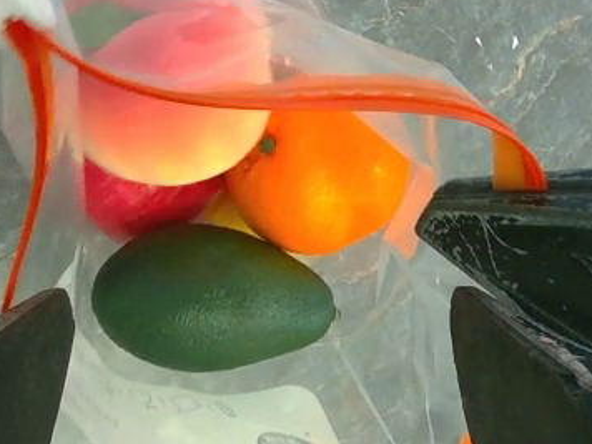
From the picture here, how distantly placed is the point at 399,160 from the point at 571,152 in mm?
393

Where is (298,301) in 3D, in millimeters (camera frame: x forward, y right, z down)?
(261, 1, 32)

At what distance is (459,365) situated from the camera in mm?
142

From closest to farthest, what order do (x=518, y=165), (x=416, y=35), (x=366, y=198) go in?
(x=518, y=165), (x=366, y=198), (x=416, y=35)

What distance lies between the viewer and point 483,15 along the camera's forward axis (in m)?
0.503

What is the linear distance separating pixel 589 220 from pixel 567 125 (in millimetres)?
493

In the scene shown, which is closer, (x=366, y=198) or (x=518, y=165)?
(x=518, y=165)

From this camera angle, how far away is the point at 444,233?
159 mm

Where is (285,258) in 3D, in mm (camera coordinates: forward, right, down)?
(266, -5, 15)

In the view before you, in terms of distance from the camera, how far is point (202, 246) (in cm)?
25.6

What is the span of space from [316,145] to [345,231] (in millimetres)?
36

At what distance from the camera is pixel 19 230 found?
0.305 m

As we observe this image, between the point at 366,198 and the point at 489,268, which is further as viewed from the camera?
the point at 366,198

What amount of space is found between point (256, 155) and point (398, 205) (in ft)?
0.196

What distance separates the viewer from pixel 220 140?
0.727 feet

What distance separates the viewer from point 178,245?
0.842 feet

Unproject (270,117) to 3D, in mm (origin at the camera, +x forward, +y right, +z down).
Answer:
(252, -10, -41)

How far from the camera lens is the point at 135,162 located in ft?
0.711

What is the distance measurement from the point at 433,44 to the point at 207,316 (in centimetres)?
30.8

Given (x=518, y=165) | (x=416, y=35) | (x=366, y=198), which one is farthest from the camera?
(x=416, y=35)

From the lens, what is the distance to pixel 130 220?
0.268m

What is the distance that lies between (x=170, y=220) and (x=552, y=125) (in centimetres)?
41.4
